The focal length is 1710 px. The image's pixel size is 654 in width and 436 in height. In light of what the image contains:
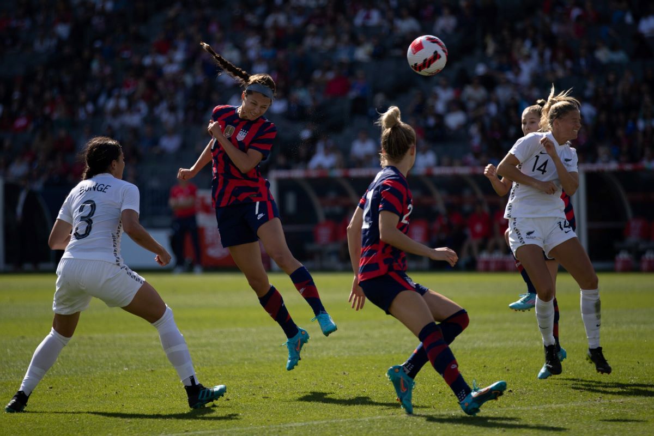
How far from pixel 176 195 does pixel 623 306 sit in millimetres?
21131

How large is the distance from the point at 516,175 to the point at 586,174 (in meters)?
28.5

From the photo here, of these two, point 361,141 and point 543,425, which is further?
point 361,141

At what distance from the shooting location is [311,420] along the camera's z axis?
37.6 feet

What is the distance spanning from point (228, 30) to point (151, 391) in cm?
4904

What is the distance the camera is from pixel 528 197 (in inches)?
591

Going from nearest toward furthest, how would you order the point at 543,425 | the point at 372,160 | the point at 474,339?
1. the point at 543,425
2. the point at 474,339
3. the point at 372,160

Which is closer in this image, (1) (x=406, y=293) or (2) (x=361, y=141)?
(1) (x=406, y=293)

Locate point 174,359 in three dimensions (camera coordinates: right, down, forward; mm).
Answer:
(-1123, 1039, 12594)

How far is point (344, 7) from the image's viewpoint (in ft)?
189

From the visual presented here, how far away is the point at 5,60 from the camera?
6819cm

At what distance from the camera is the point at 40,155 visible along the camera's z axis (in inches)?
2306

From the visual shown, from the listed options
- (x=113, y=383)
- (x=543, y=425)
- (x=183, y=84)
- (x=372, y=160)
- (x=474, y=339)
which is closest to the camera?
(x=543, y=425)

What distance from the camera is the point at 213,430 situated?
36.0ft

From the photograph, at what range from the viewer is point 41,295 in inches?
1321

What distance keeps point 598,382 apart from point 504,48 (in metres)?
37.0

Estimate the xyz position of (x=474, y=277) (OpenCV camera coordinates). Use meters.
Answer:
(3.40, 1.38, 39.50)

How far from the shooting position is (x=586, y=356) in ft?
54.3

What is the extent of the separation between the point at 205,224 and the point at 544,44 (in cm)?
1125

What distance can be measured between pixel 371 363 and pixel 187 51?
46236 millimetres

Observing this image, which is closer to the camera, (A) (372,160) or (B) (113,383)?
(B) (113,383)

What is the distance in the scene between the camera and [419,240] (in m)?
47.2

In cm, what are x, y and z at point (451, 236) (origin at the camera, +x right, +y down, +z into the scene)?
(335, 51, 4606)
